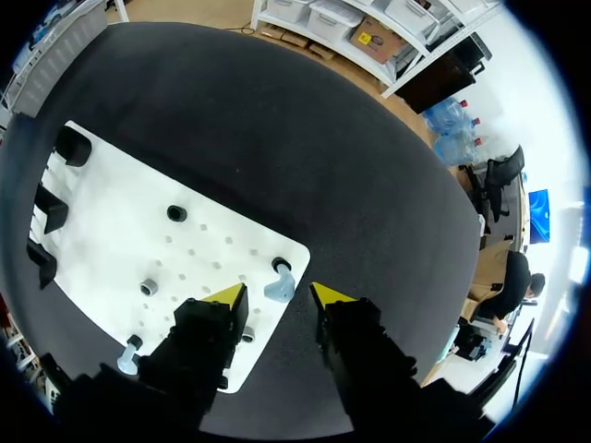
(1) Identify the one closer to the camera: the spot at pixel (236, 302) or the spot at pixel (445, 227).
Solution: the spot at pixel (236, 302)
(2) So how much further back is the spot at pixel (298, 95) than the light blue earbud at pixel (280, 290), then in cm? No need to be exact.
Solution: around 5 centimeters
(3) What's the spatial distance between the light blue earbud at pixel (280, 290) and the spot at pixel (298, 95) in cm? No need to be exact.
Solution: around 16 centimeters
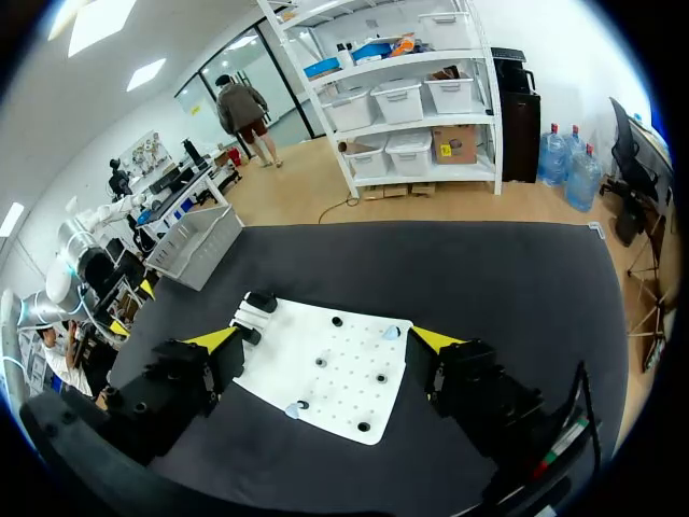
(4) Identify the one closer to the camera: the board at pixel (335, 378) or the spot at pixel (155, 254).
Solution: the board at pixel (335, 378)
(5) So how much further back is the spot at pixel (163, 122) than the spot at pixel (361, 124), then in cm? No need to be exact.
Solution: around 182 centimeters
(6) What's the spatial distance between the spot at pixel (155, 254) and the board at pixel (335, 378) in cm? No need to be exact.
Solution: around 72 centimeters
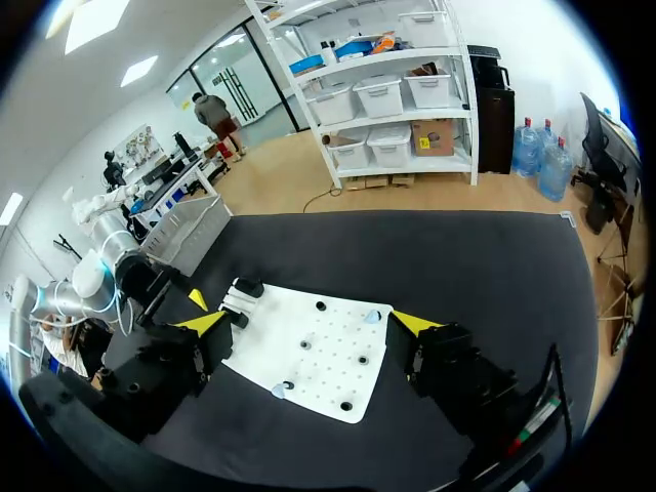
(7) Identify the one closer to the camera: the spot at pixel (303, 154) or the white board at pixel (328, 354).
Solution: the white board at pixel (328, 354)
(8) So how much further back is the spot at pixel (295, 196) than the spot at pixel (181, 293), then in cm? No need to be exact.
Solution: around 159 centimeters
(9) What's the spatial distance between the white board at pixel (328, 354) and the spot at pixel (181, 293) in cm? No need to be exact.
Solution: around 41 centimeters
